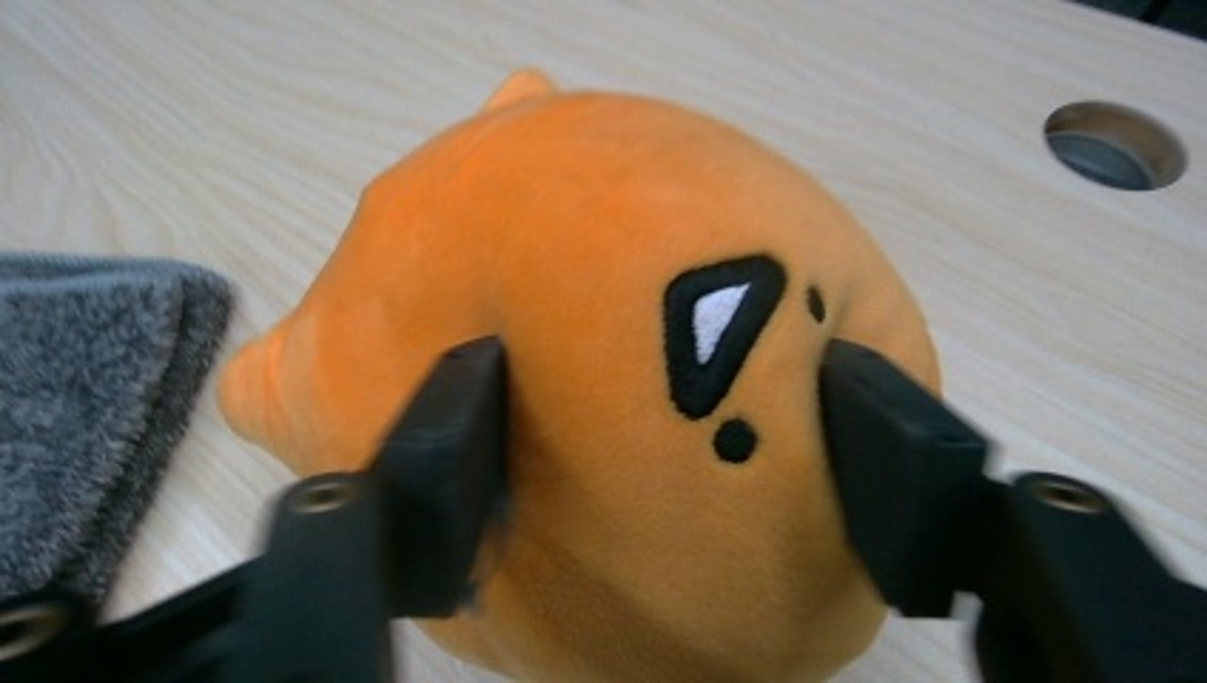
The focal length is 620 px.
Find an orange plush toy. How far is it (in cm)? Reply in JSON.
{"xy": [593, 229], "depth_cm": 8.7}
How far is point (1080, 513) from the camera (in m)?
0.063
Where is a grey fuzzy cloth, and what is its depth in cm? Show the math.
Location: (112, 320)
Edge pixels: (103, 596), (116, 261)
Size in pixels = sqrt((116 - 103)^2 + (596 - 261)^2) = 335 px
Real size: about 10.7 cm
Distance = focal length * real size / size in pixels = 620 * 10.7 / 335 = 19.8 cm
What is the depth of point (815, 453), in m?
0.086
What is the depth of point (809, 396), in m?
0.087
